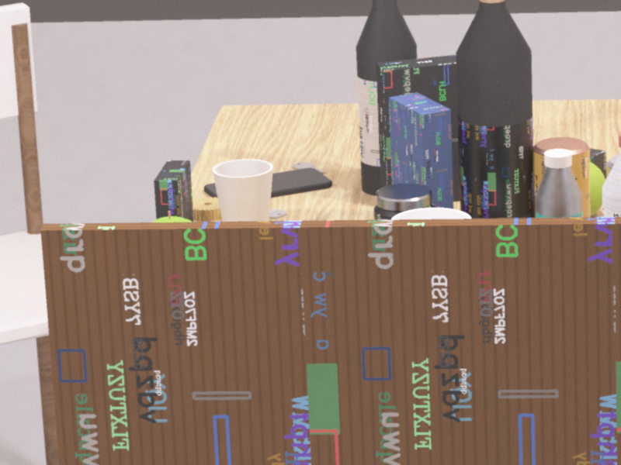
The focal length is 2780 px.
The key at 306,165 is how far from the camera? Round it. 3.6 m
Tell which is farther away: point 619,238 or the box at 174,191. the box at 174,191
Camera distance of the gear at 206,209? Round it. 3.4 m
